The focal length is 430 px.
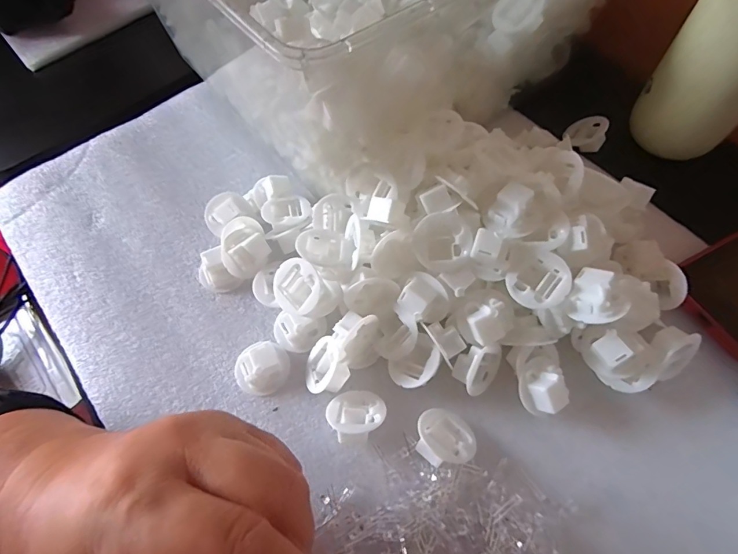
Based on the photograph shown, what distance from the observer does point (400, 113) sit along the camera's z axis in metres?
0.250

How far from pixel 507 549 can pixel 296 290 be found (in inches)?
6.94

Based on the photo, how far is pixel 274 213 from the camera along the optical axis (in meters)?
0.303

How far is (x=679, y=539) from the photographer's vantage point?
227mm

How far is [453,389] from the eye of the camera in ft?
0.843

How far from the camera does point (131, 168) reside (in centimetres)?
34.3

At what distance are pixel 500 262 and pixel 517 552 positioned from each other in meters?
0.147

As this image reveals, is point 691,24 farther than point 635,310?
Yes

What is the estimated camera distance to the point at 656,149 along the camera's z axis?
0.340 metres

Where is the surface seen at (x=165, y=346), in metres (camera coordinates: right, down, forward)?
(-0.130, 0.045, 0.277)

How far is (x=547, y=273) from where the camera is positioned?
0.781ft

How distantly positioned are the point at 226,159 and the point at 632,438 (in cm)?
33.6

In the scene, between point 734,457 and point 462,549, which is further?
point 734,457

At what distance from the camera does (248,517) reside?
124mm

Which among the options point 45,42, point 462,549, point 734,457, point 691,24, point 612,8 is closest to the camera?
point 462,549

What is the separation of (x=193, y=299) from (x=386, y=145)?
0.162 metres

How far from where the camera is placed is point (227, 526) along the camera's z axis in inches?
4.74

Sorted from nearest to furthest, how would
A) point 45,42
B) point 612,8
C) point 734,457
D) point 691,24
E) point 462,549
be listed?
point 462,549
point 734,457
point 691,24
point 612,8
point 45,42

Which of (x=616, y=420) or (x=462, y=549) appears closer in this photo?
(x=462, y=549)

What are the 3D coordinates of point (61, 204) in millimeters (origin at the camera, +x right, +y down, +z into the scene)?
(-232, -55, 327)

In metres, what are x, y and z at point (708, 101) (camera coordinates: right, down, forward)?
(0.228, -0.118, 0.291)

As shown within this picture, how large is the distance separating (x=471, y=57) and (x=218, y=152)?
0.204 metres

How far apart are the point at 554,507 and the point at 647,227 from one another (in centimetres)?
19.3
